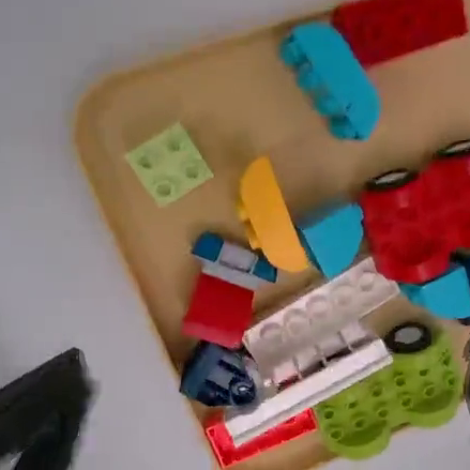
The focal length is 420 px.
the depth at the curved yellow-orange block at (270, 214)?
(A) 21.2 centimeters (B) 34.2 centimeters
A
how wide the pale green block at (169, 165) is?
(A) 3.3 centimeters (B) 6.2 centimeters
A
What's the camera's distance to the pale green block at (169, 165)?
(A) 21.1 centimeters (B) 41.3 centimeters
A
